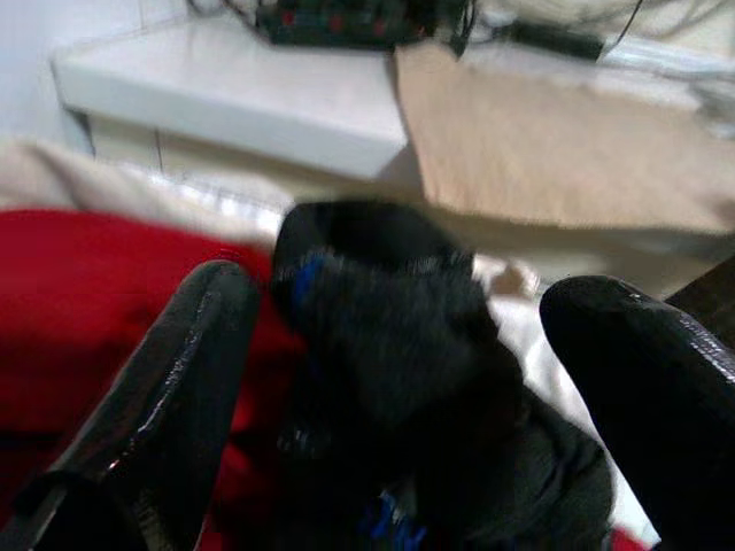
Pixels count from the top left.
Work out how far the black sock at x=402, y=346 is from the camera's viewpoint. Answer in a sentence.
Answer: The distance between the lens and the black sock at x=402, y=346 is 0.108 m.
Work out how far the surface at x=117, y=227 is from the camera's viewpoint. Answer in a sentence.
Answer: The distance between the lens and the surface at x=117, y=227 is 0.189 m.
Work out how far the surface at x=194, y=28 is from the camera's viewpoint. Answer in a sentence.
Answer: The distance between the lens and the surface at x=194, y=28 is 0.489 m.
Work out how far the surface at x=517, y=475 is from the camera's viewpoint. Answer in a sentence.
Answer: The distance between the lens and the surface at x=517, y=475 is 0.107 m.
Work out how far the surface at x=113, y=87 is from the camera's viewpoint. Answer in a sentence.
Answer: The distance between the lens and the surface at x=113, y=87 is 0.364 m.
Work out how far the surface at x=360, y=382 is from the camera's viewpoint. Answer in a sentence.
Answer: The distance between the lens and the surface at x=360, y=382 is 0.108 m.
